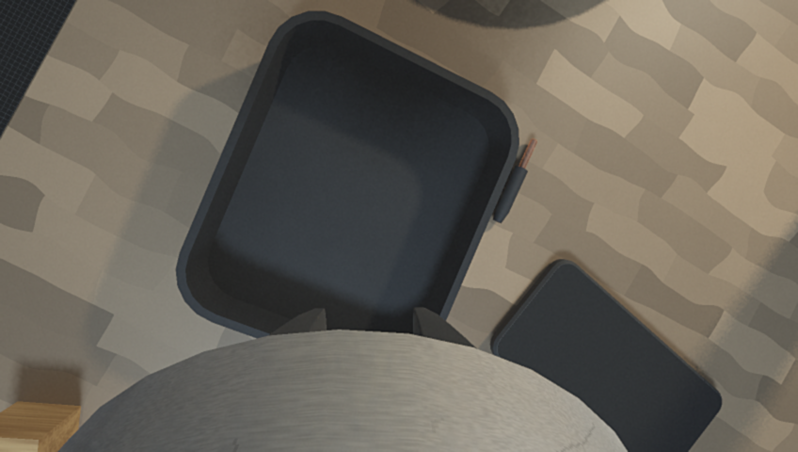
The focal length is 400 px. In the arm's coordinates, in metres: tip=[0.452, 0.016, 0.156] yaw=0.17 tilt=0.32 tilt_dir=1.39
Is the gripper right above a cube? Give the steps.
Cube: pixel (37, 427)
Spot straight below the gripper: (356, 263)
Error right in the picture ~ -0.148 m
Error up in the picture ~ -0.069 m
Picture right, in the arm's axes = (cos(yaw), sin(yaw)) = (cos(0.17), sin(0.17)) = (0.986, 0.169)
Picture up, in the arm's axes = (-sin(yaw), cos(yaw)) = (-0.169, 0.986)
Move = error right * picture right + error up * picture up = -0.148 * (0.986, 0.169) + (-0.069) * (-0.169, 0.986) = (-0.134, -0.093) m
Target = tip + move = (0.452, 0.016) + (-0.134, -0.093) = (0.318, -0.077) m
Length of the move = sqrt((-0.134)**2 + (-0.093)**2) = 0.163 m
Lined up (within 0.02 m)? 0.163 >= 0.02, so no
